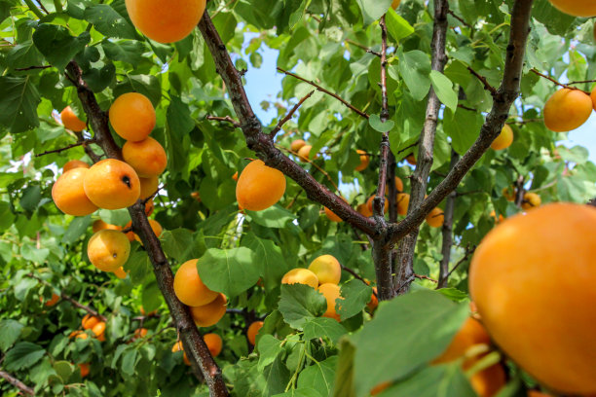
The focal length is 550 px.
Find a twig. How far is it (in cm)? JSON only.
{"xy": [326, 92], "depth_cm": 51.3}
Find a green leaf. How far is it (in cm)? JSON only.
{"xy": [229, 270], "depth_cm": 55.8}
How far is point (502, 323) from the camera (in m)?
0.245
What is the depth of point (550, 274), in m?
0.242
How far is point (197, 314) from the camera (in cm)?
61.1
